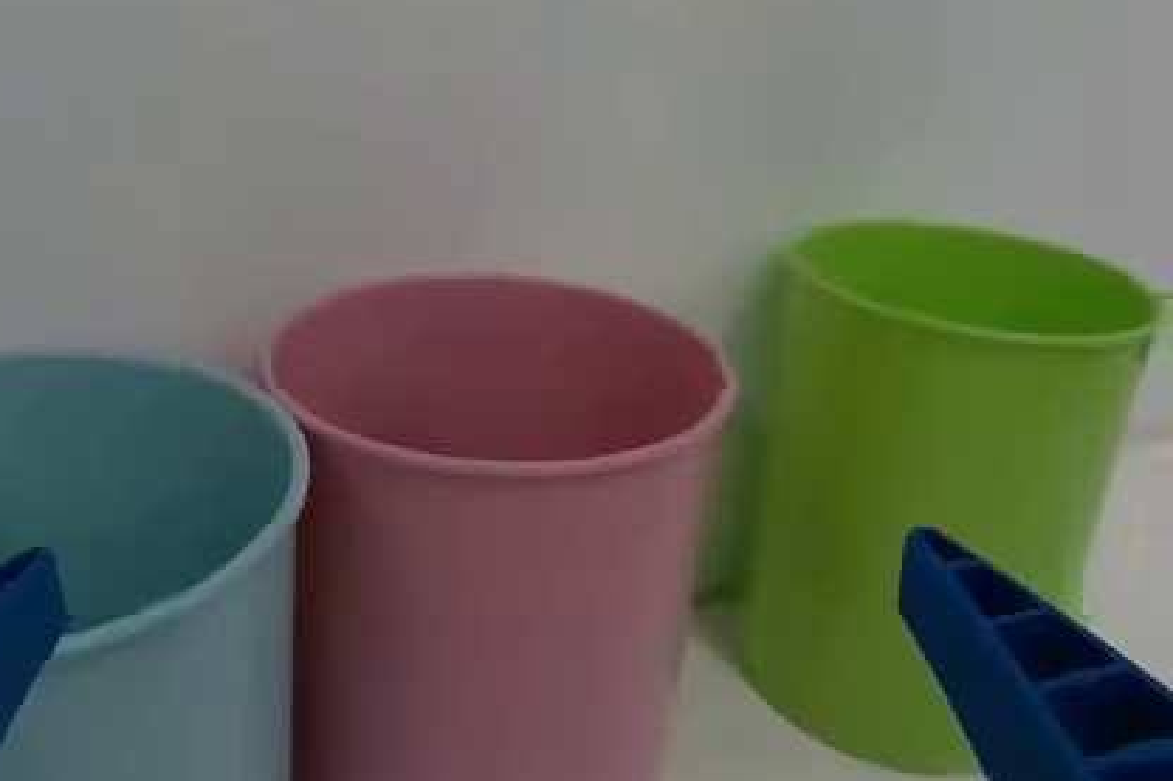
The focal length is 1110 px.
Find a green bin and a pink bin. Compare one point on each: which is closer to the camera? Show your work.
Green bin: at (1005, 401), depth ≈ 44.6 cm
Pink bin: at (497, 539), depth ≈ 32.3 cm
Comparison: 32.3 < 44.6
Closer: pink bin
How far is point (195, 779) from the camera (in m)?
0.27
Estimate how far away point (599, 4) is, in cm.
46.1
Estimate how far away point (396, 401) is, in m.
0.45
